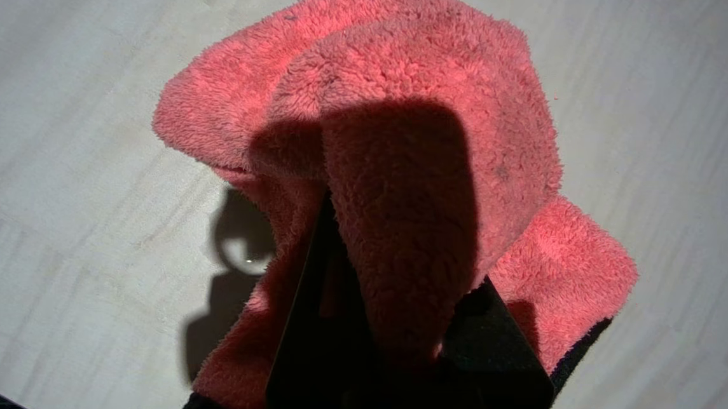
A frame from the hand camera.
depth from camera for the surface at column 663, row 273 219 millimeters.
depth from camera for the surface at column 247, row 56 107 millimeters.
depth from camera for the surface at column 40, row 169 181 millimeters.
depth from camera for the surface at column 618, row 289 121 millimeters.
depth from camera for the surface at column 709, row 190 221 millimeters.
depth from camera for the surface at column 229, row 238 192 millimeters.
